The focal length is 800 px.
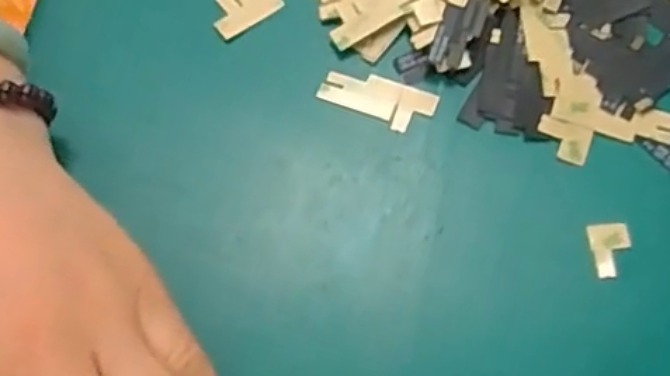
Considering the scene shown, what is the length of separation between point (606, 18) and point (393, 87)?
0.082 meters

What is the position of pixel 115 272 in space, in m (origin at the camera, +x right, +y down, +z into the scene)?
(-0.062, 0.024, 0.229)

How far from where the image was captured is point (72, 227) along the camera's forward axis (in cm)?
22.9

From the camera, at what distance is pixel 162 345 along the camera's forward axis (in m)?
0.225

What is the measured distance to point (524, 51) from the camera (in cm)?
28.3

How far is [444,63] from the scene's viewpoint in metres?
0.279

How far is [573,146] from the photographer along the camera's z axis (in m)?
0.272

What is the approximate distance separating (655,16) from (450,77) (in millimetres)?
80

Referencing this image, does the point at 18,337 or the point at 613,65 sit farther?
the point at 613,65

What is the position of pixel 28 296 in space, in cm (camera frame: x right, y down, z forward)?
(-8.0, 2.9, 21.4)

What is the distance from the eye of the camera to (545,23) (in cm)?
28.7

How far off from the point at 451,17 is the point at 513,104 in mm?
38

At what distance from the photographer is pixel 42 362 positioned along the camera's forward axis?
0.208m

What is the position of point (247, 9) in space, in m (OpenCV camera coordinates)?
(-0.032, -0.066, 0.295)

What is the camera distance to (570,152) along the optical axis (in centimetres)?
27.2

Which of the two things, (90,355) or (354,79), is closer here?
(90,355)

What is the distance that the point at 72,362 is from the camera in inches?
8.33

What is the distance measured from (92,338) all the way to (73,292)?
0.045 ft

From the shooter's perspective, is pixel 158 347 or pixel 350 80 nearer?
pixel 158 347

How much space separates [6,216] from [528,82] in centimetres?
17.4

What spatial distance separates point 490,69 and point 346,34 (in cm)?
5.3
